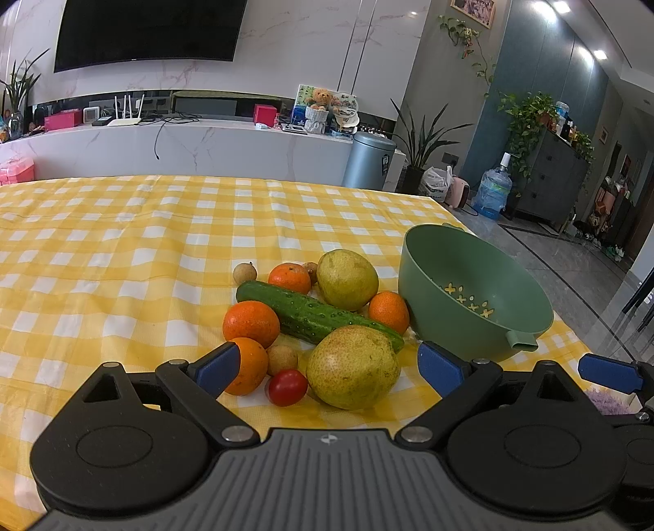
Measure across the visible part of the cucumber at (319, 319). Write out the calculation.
Actual size ≈ 4.1 cm
Endpoints: (311, 343), (325, 303)
Size in pixels = √((325 - 311)² + (343 - 303)²) = 42 px
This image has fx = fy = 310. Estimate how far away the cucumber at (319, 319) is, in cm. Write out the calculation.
Distance = focal length × actual size / size in pixels = 310 × 4.1 / 42 = 30.3 cm
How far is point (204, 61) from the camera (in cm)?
141.1
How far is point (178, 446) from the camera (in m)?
0.05
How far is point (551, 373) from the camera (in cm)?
7.7
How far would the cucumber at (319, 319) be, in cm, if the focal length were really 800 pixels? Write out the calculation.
Distance = focal length × actual size / size in pixels = 800 × 4.1 / 42 = 78.1 cm
